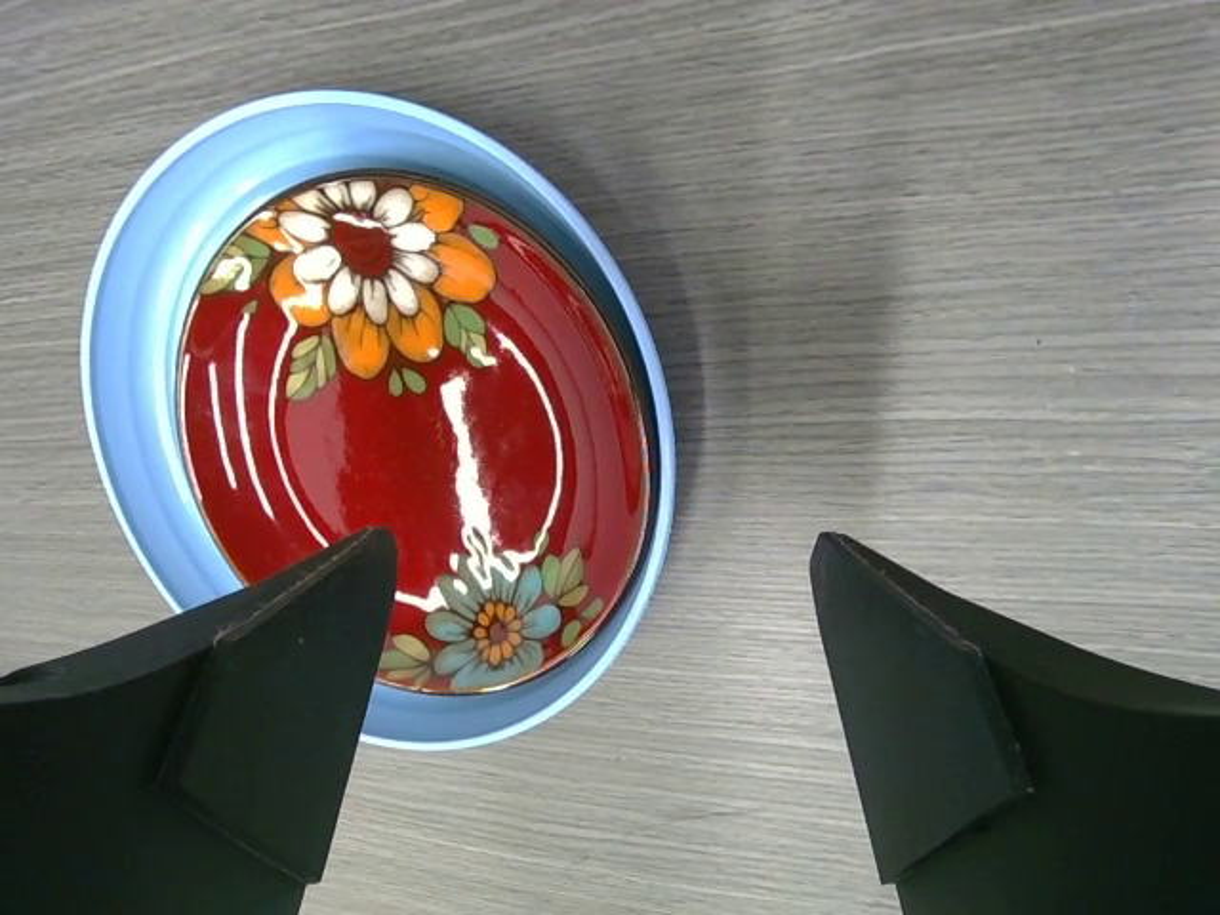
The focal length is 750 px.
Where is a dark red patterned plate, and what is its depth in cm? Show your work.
Position in the image: (410, 439)
Edges: (208, 275), (628, 579)
Span in pixels = √((628 − 208)² + (579 − 275)²) = 518 px
Actual span ≈ 15.3 cm
Distance from the camera = focal length × actual span ÷ span in pixels = 750 × 15.3 ÷ 518 = 22.2 cm
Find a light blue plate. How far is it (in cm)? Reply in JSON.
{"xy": [134, 325], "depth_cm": 23.6}
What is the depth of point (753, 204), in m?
0.194
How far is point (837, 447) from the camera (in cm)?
20.4
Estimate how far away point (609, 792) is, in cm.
25.8
